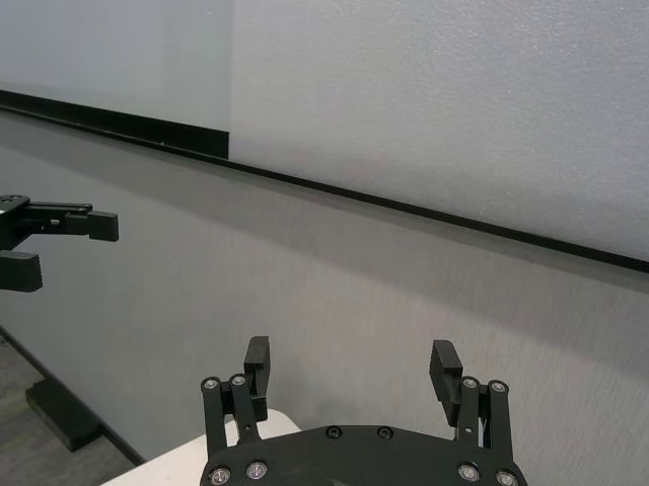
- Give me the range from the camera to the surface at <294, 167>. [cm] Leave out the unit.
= 60.7
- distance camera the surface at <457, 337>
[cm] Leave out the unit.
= 53.9
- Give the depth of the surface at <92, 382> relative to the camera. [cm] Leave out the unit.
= 138.9
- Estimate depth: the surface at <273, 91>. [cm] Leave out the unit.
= 59.0
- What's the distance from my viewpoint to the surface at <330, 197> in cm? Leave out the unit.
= 61.1
